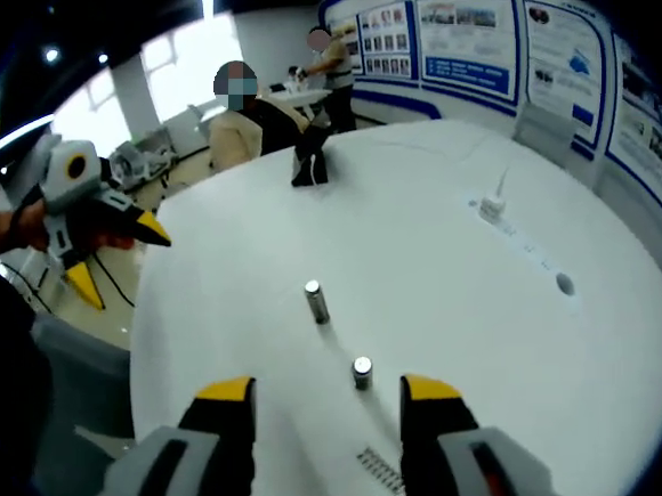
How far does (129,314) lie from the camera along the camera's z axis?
1.25 metres

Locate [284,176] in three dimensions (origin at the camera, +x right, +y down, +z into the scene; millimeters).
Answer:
(-101, -159, 505)

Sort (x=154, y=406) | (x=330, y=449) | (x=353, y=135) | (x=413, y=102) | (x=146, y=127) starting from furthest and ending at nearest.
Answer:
(x=146, y=127) > (x=413, y=102) > (x=353, y=135) > (x=154, y=406) > (x=330, y=449)

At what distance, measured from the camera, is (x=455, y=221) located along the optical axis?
1.088 ft

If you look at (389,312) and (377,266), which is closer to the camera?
(389,312)

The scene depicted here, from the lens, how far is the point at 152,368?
206 mm

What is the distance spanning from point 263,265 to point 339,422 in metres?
0.22

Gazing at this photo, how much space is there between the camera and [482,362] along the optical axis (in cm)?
18.1

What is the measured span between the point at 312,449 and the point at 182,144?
15.027 feet

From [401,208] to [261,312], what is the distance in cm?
26.0

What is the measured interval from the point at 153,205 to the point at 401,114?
329.8 centimetres

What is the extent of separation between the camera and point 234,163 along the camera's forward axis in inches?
31.82

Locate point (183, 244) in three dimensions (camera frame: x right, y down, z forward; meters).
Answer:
(-0.268, -0.011, 0.377)

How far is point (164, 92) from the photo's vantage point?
8.540 feet

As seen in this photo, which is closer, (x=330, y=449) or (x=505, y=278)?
(x=330, y=449)

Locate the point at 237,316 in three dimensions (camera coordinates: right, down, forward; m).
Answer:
(-0.108, 0.078, 0.256)

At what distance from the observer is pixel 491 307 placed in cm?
22.1

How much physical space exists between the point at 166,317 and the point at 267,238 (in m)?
0.19

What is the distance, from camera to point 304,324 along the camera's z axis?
24.1 centimetres

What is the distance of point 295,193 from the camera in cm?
44.0

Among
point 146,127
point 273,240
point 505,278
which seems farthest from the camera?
point 146,127

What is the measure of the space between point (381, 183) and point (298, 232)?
18.9cm

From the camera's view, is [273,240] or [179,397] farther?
[273,240]
